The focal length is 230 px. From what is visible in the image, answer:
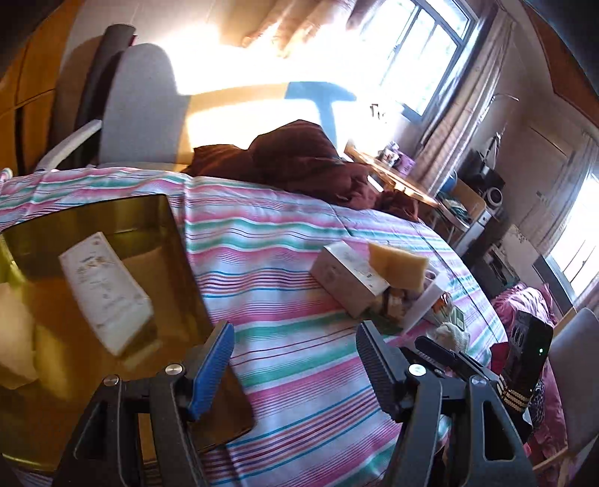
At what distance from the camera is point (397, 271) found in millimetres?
300

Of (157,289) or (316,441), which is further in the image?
(157,289)

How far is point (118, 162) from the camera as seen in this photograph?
652 millimetres

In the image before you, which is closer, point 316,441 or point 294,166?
point 316,441

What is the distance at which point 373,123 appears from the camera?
110.9 centimetres

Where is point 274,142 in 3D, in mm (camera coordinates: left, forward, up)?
(47, 473, 272)

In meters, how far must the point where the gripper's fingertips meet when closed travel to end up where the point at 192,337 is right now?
0.118

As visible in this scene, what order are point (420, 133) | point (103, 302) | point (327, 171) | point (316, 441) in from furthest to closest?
1. point (420, 133)
2. point (327, 171)
3. point (316, 441)
4. point (103, 302)

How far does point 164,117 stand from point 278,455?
991 millimetres

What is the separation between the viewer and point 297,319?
25.6 centimetres

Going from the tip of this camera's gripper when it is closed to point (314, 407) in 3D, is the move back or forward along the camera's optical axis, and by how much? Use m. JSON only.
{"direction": "forward", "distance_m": 0.053}

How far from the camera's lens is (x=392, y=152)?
1.276 metres

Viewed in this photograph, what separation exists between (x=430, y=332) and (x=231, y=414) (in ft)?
1.105

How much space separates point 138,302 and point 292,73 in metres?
1.016

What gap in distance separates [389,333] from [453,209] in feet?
5.653

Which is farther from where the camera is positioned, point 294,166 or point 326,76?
point 326,76

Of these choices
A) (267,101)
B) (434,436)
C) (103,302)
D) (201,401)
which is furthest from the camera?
(267,101)

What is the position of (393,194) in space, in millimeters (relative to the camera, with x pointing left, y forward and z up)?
(-327, 690, 223)

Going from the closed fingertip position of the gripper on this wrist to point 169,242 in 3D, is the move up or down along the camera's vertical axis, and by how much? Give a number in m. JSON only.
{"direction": "up", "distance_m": 0.059}

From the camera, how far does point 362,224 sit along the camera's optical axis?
0.515 meters

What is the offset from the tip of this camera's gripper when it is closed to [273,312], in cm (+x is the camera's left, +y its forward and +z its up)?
(2.3, 11.7, -2.1)

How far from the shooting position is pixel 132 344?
0.161 meters

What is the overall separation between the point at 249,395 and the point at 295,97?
1016 mm

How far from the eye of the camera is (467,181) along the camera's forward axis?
74.22 inches

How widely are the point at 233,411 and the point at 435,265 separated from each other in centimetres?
59.2

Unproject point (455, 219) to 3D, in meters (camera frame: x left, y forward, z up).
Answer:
(-1.276, 1.487, 0.340)

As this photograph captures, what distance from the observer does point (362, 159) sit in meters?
1.151
